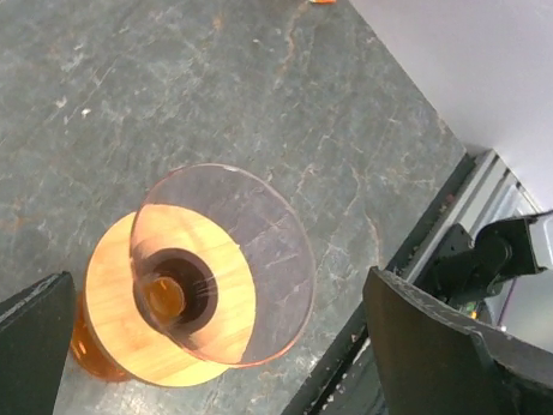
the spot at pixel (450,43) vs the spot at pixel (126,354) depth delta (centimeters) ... 54
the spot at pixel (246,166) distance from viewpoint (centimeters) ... 59
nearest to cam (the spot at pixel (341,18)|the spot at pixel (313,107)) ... spot at pixel (313,107)
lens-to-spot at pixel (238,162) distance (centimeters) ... 59
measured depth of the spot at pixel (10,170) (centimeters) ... 44
